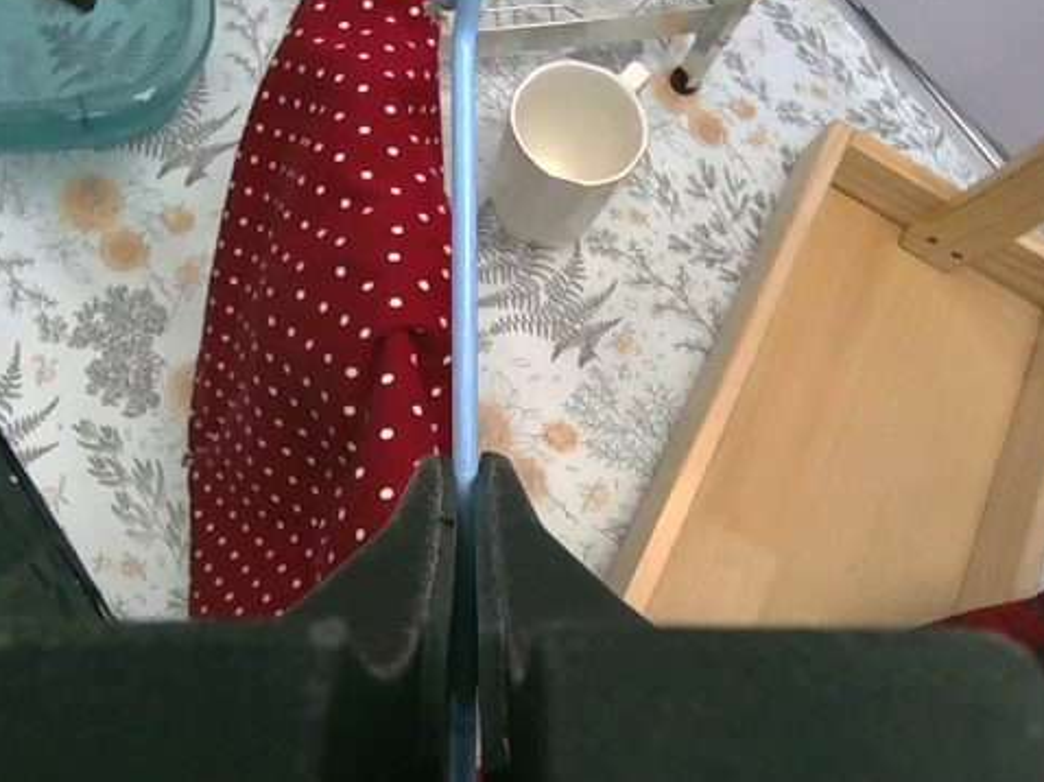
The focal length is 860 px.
Prompt: The white cup located at column 577, row 123 width?
Response: about 8.0 cm

Prompt: The white cup located at column 577, row 123, length end to end?
Response: about 11.3 cm

Prompt: Find the distance between the white cup located at column 577, row 123 and the camera.
Response: about 53.2 cm

